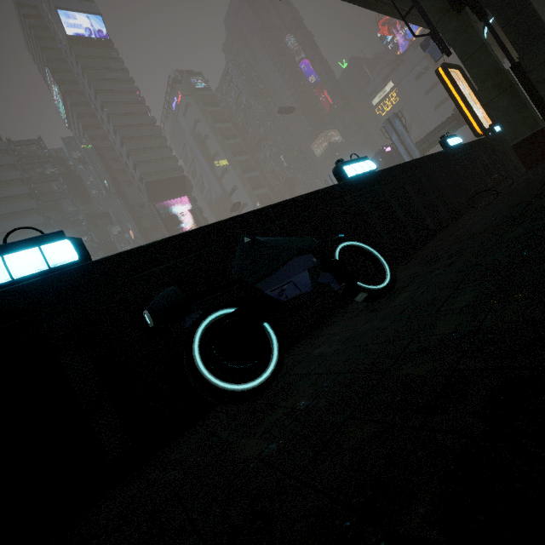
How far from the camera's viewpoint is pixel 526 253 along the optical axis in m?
2.36

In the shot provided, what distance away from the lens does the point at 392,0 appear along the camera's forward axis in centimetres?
1119

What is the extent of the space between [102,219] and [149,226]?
8816 millimetres

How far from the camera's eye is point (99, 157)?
59625 mm

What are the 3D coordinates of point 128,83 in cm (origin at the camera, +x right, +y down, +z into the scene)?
(-3307, -4341, 6244)

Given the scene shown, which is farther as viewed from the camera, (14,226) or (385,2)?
(14,226)

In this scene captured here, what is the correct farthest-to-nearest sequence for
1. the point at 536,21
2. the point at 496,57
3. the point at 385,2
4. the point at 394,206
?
1. the point at 385,2
2. the point at 496,57
3. the point at 536,21
4. the point at 394,206

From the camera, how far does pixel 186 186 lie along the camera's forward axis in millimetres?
62844

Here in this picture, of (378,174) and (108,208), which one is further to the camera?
(108,208)

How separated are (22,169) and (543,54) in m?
68.6

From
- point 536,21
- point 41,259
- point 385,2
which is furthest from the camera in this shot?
point 385,2

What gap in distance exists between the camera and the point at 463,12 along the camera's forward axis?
378 inches

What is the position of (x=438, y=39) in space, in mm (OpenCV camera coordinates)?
(6439, -9054, 10594)

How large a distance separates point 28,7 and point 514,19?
10023cm

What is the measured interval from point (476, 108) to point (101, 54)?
78989 millimetres

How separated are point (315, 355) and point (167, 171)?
66.0 meters

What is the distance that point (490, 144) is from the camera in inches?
421

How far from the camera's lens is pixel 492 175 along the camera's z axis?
9.56m

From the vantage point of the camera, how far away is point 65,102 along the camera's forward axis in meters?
62.8

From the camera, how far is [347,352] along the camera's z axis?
7.86 feet

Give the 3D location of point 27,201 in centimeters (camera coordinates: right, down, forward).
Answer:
(-4195, -1218, 4669)

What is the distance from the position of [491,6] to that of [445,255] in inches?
437

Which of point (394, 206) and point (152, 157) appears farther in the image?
point (152, 157)
